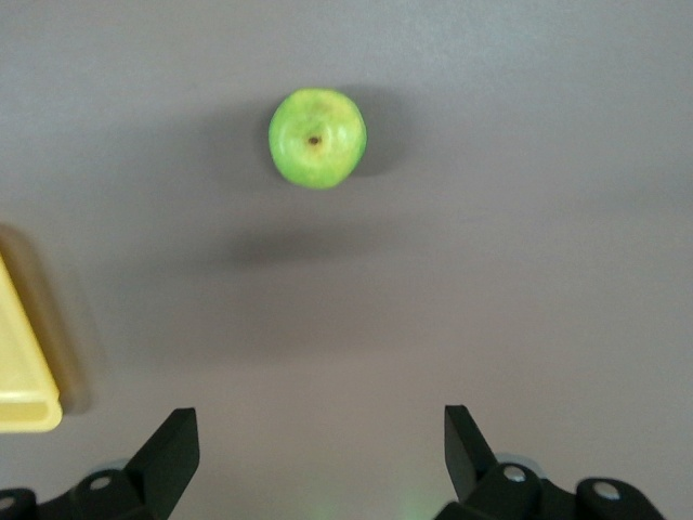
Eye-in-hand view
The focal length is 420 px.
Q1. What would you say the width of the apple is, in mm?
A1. 77

